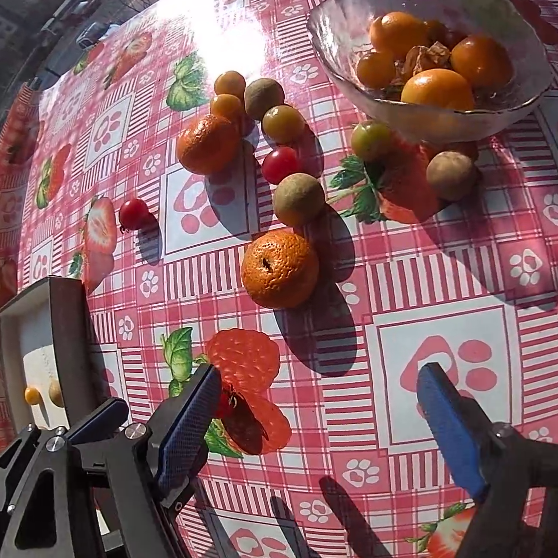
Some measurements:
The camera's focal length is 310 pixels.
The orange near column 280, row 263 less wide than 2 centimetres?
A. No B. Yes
A

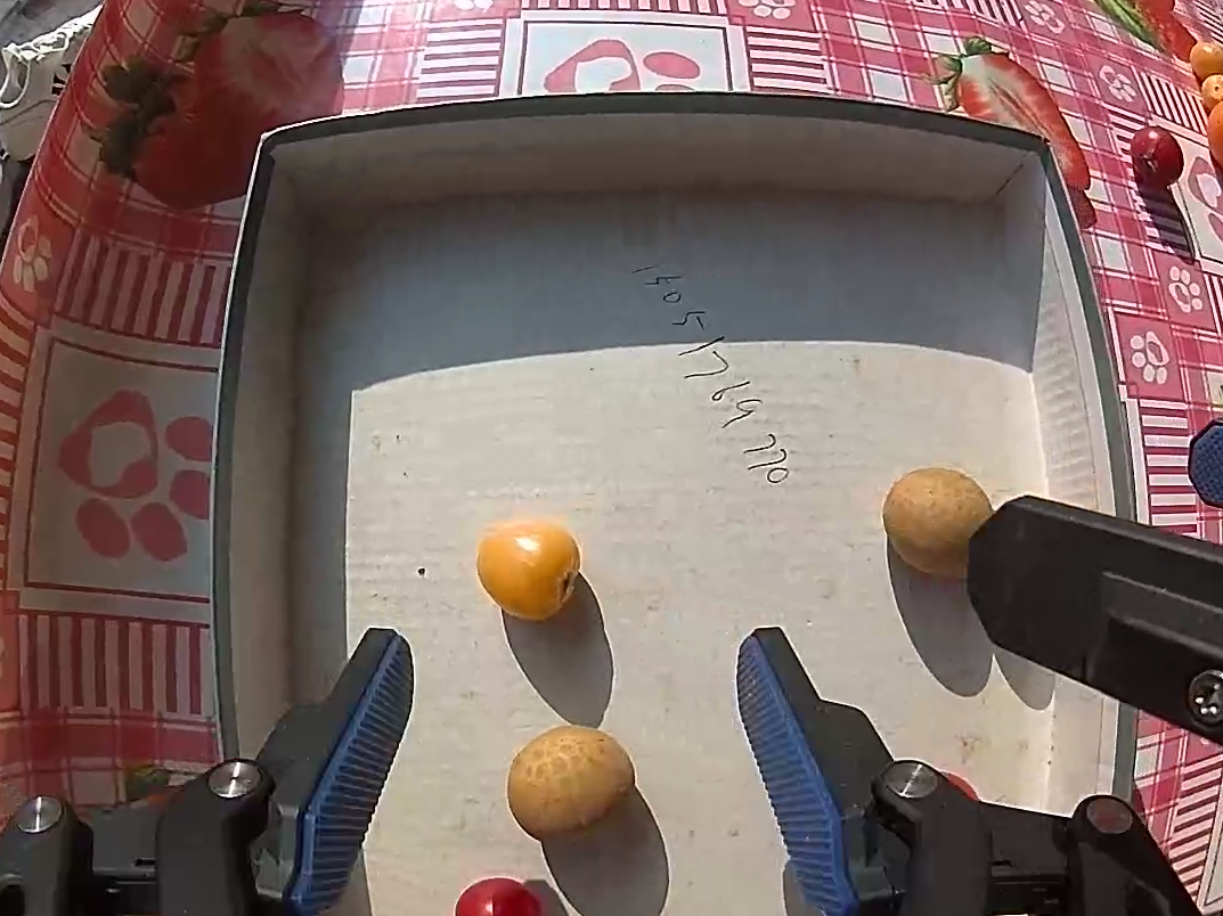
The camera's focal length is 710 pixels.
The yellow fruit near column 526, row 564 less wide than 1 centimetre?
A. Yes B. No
B

